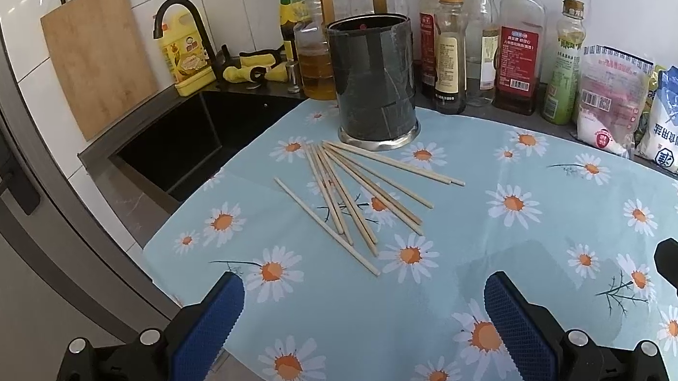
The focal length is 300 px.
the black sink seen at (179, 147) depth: 0.70 meters.
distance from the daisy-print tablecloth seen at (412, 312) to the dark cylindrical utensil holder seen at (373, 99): 0.25 meters.
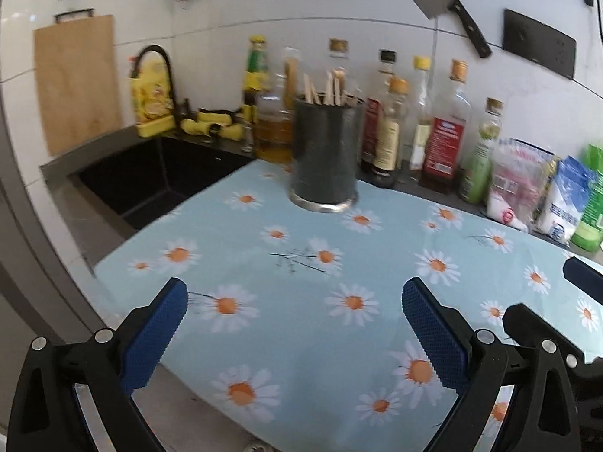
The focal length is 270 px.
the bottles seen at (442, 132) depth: 0.42 meters.
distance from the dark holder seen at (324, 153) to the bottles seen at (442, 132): 0.24 meters.
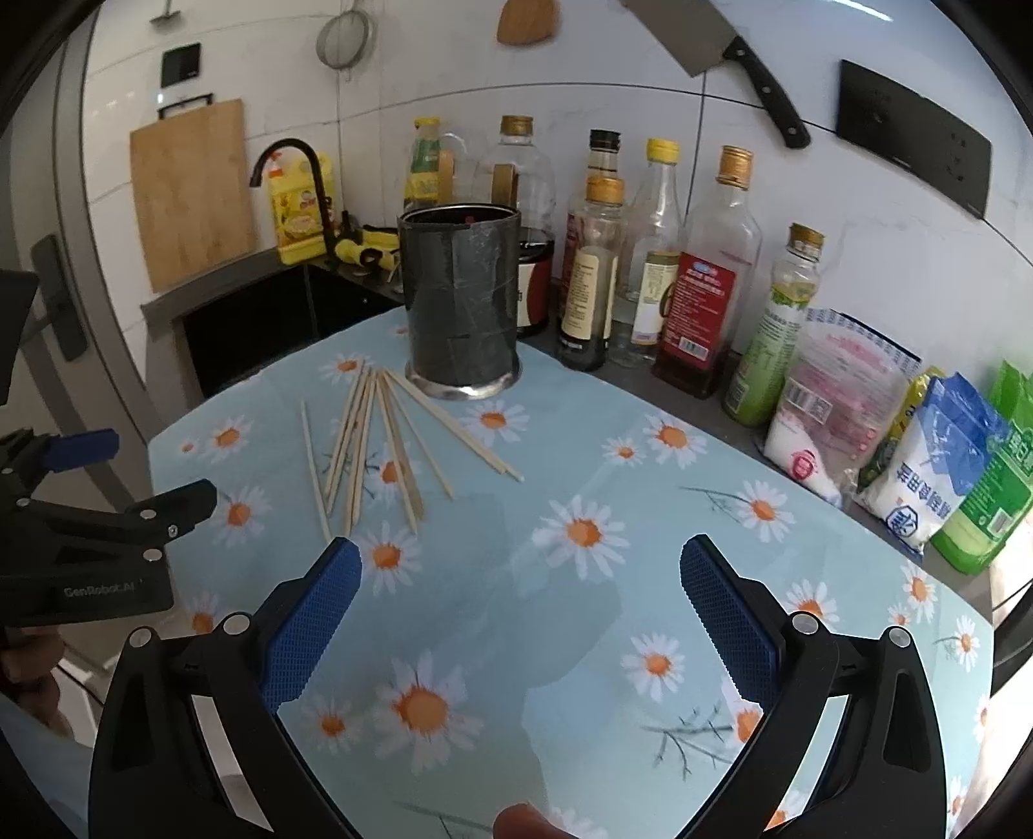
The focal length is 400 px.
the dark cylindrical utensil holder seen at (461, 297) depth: 0.31 meters.
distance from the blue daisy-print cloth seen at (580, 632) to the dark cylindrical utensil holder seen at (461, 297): 0.26 meters.
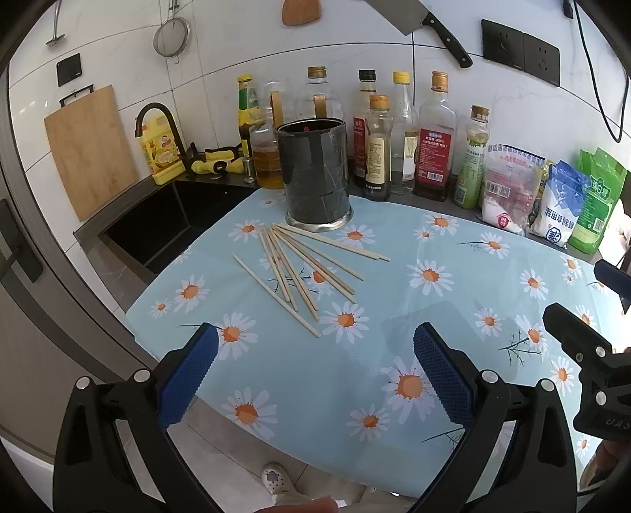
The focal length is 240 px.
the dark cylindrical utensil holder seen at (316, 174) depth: 0.33 meters.
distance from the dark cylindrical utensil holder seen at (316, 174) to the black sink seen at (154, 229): 0.64 meters.
